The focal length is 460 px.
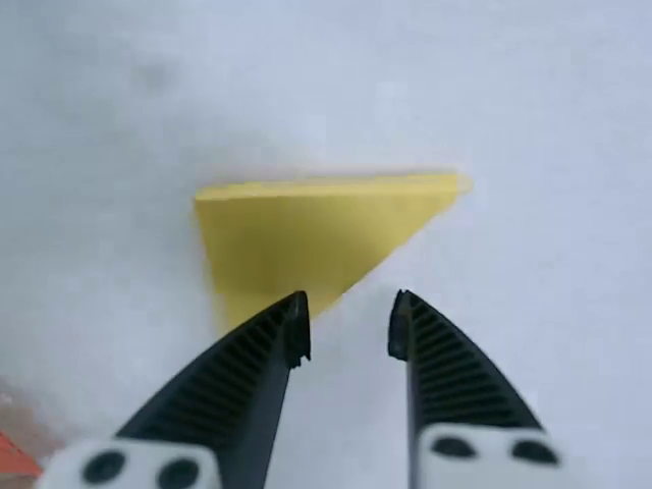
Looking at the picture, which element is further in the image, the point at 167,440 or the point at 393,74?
the point at 393,74

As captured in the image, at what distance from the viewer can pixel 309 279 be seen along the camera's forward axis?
0.451 ft

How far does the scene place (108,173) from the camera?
12.6 centimetres

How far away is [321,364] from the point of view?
157 millimetres

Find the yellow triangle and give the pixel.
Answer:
(306, 229)

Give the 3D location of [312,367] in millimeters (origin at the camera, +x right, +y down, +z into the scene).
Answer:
(-8, 42, 158)

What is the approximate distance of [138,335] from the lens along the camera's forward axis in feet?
0.512

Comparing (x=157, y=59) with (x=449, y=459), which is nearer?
(x=449, y=459)

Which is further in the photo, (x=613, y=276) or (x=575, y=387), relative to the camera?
(x=575, y=387)

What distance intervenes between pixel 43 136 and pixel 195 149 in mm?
41

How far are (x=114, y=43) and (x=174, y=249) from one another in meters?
0.057

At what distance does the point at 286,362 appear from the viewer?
0.114 metres

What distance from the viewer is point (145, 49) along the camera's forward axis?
0.109 m

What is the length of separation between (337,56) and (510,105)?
0.141 feet

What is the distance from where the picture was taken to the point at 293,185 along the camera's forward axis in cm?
12.4

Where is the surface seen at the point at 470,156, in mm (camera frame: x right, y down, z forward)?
(34, -23, 117)

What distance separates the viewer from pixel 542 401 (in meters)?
0.160
